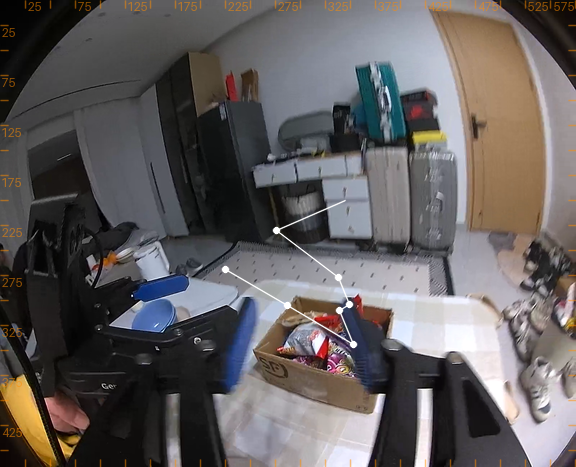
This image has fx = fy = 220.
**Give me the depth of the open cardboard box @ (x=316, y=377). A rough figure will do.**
About 0.3 metres

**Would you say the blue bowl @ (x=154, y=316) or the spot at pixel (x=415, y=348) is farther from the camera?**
The blue bowl @ (x=154, y=316)

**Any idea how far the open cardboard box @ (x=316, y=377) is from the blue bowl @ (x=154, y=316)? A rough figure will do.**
About 0.6 metres

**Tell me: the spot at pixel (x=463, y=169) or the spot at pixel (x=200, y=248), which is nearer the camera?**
The spot at pixel (x=463, y=169)

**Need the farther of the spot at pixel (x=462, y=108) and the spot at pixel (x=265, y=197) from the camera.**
The spot at pixel (x=265, y=197)

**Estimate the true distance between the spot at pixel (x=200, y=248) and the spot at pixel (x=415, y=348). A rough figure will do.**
About 2.7 metres

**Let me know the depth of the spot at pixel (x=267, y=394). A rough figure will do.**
About 0.4 metres

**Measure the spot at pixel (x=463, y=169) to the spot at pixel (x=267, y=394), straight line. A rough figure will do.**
About 2.3 metres

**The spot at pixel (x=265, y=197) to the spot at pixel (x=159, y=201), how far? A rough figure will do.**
About 2.1 metres

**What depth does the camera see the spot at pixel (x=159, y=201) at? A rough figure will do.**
About 3.1 metres

